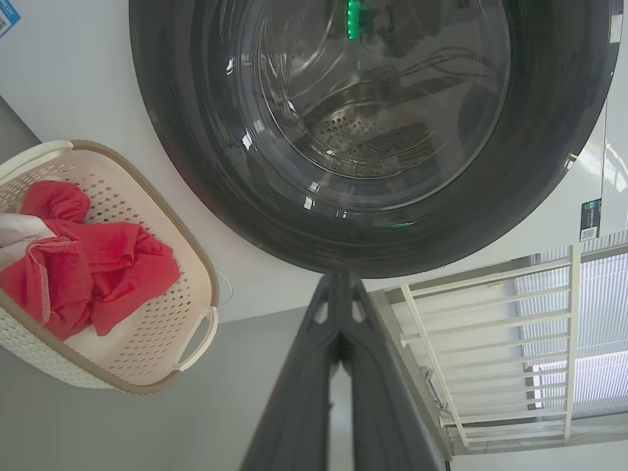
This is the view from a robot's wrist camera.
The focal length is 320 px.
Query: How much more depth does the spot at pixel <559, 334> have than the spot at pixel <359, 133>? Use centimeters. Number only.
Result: 123.5
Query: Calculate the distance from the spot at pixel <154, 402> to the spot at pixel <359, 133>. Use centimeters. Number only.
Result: 52.3
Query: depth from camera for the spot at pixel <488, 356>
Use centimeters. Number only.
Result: 182.4
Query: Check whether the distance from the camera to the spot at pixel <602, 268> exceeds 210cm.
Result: no
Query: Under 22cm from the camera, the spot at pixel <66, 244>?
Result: no
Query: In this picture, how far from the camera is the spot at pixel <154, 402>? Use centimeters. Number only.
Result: 52.8
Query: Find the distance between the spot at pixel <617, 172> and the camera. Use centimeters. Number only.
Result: 35.2
